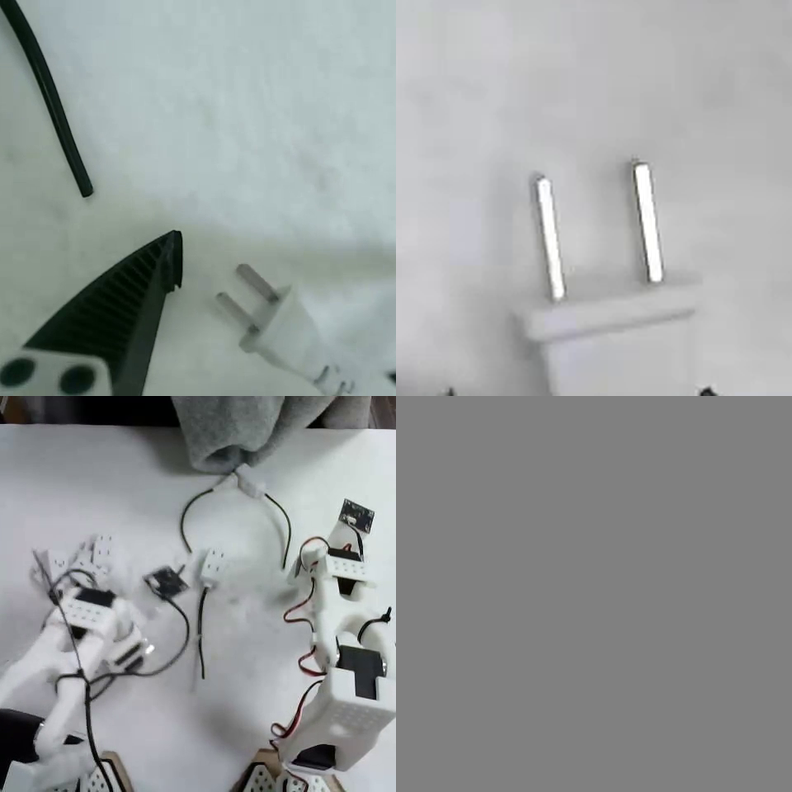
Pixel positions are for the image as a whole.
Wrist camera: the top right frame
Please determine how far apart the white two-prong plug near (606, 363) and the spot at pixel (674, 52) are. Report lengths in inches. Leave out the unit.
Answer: 1.7
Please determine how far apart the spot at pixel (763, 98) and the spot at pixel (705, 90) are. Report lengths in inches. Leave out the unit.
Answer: 0.3
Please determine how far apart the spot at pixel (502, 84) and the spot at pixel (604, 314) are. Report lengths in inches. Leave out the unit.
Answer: 1.4
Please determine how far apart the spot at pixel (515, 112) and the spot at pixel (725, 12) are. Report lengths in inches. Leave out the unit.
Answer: 1.2
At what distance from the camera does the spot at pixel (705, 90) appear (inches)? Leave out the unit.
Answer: 4.9
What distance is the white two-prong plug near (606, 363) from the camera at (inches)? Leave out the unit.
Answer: 4.9
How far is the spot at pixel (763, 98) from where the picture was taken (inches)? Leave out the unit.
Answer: 4.9
